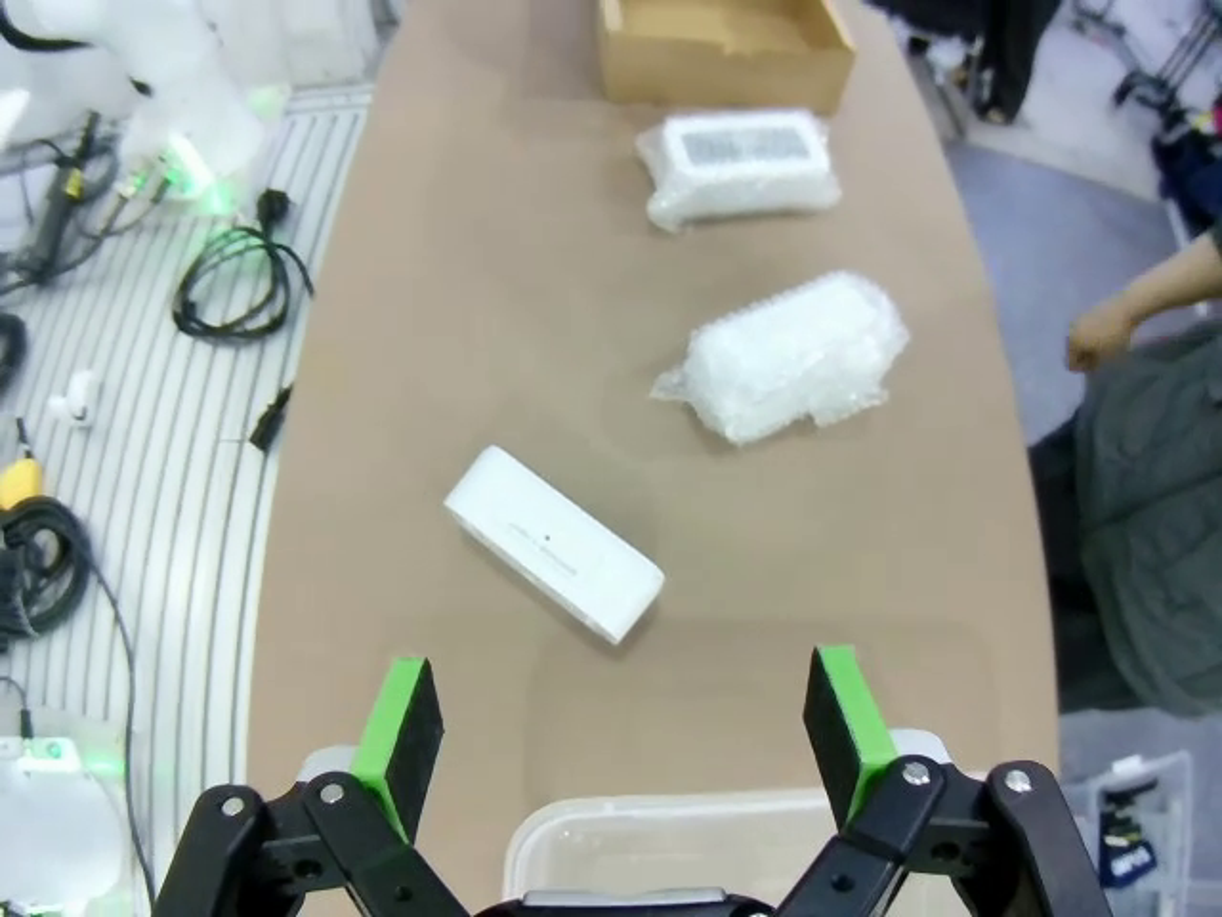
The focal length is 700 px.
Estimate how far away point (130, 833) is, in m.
0.47
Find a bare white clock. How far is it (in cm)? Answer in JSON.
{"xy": [556, 541], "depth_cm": 39.6}
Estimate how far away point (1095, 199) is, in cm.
198.4
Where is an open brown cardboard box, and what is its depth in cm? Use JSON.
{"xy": [726, 48], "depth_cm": 55.8}
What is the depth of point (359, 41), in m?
1.68
